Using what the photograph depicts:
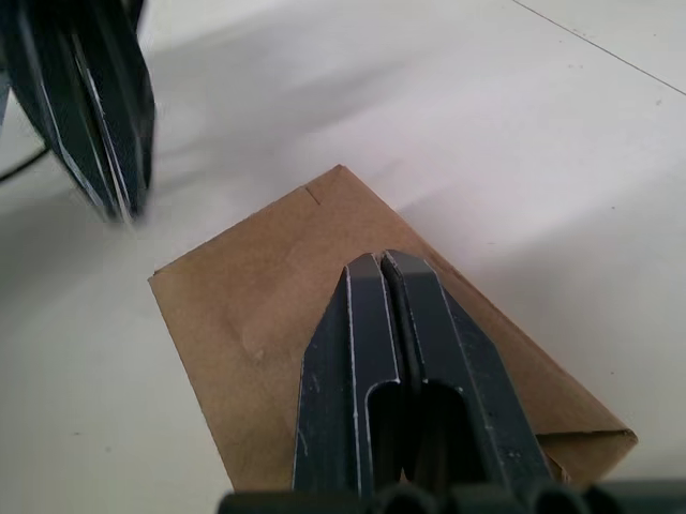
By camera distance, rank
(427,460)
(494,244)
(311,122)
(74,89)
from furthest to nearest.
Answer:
(311,122) → (494,244) → (74,89) → (427,460)

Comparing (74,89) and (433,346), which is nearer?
(433,346)

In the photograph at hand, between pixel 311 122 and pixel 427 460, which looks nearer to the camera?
pixel 427 460

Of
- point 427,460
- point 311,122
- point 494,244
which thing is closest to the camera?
point 427,460

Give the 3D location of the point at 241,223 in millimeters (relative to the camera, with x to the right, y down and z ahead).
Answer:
(-27, -8, 124)

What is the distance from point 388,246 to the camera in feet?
0.362

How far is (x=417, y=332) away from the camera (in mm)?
65

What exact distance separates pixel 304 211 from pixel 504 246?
0.315 ft

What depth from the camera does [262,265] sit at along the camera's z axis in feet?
0.371

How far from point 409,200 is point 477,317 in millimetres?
114

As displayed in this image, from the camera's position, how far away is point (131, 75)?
0.110 m

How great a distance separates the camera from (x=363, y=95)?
0.257m

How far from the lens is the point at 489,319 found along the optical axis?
0.093 meters

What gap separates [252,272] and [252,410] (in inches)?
1.46

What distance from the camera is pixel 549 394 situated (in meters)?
0.082

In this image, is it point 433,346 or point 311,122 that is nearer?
point 433,346

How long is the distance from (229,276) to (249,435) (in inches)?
1.68

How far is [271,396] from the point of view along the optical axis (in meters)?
0.089

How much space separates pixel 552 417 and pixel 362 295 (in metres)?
0.045

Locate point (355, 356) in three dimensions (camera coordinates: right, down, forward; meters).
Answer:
(0.003, 0.016, 0.062)

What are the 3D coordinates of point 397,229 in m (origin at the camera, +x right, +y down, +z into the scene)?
(0.017, -0.006, 0.113)

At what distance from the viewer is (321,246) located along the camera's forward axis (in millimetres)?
113

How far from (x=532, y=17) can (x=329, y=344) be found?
0.299 metres
